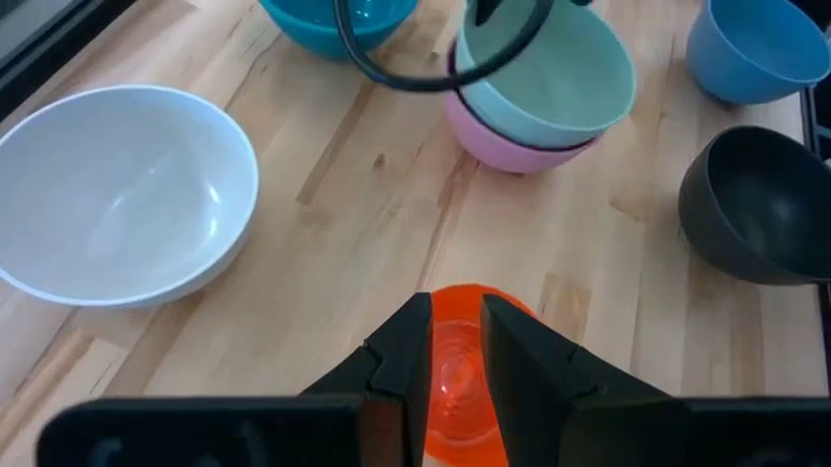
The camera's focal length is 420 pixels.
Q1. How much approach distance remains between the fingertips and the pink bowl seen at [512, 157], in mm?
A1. about 239 mm

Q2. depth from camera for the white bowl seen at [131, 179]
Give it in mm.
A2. about 312 mm

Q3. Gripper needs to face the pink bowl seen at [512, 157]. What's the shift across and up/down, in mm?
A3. right by 63 mm, up by 1 mm

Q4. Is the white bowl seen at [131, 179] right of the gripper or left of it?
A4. left

